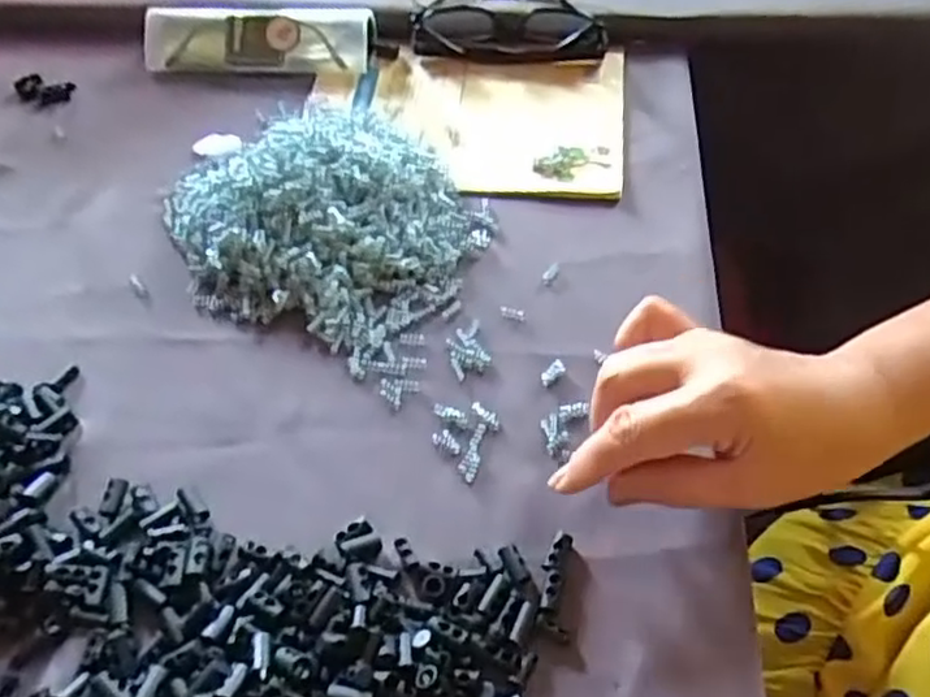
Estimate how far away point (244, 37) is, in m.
0.560
